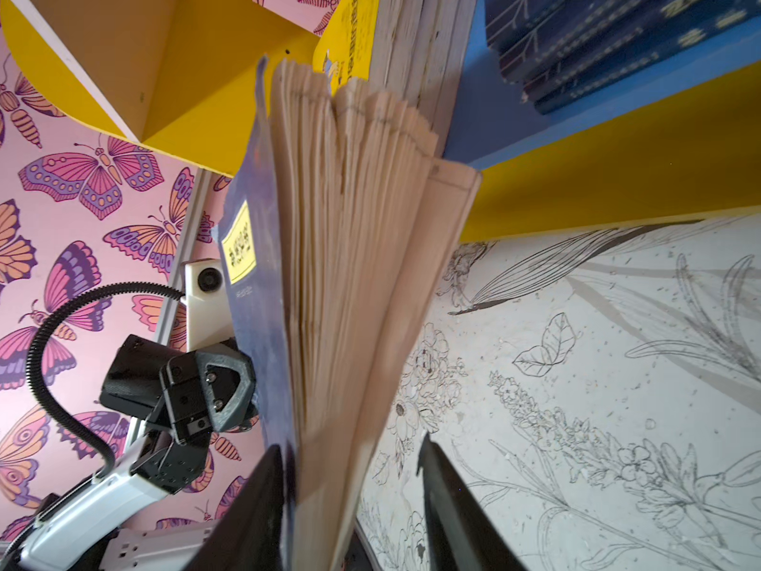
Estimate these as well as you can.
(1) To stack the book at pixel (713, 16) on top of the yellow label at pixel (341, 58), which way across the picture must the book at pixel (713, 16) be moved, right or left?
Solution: left
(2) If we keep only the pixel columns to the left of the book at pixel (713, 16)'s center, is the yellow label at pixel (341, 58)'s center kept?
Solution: yes
